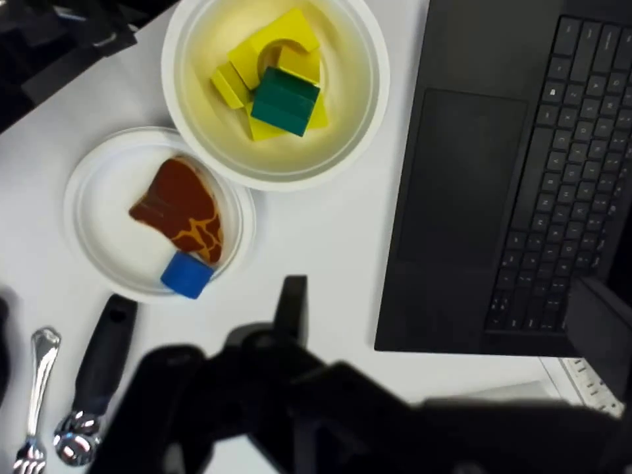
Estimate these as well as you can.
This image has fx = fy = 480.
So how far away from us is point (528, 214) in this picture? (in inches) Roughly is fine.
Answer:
17 inches.
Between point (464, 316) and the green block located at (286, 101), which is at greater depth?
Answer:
Point (464, 316).
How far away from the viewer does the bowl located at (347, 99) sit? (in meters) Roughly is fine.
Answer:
0.38 meters.
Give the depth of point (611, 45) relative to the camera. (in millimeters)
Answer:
380 millimeters.
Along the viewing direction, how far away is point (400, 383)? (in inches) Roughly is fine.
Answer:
20 inches.
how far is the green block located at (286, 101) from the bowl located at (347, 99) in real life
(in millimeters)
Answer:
61 millimeters.
